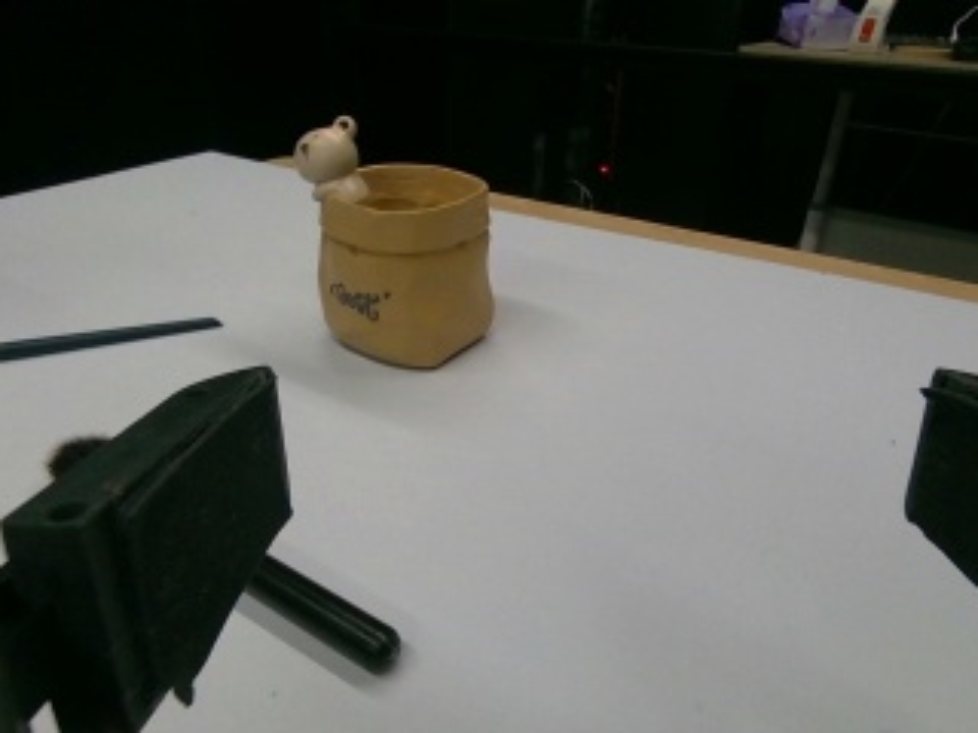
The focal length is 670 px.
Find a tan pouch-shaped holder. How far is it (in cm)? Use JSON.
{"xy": [404, 288], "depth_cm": 28.7}
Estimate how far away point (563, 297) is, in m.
0.384
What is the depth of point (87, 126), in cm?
115.0
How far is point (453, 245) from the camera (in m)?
0.288
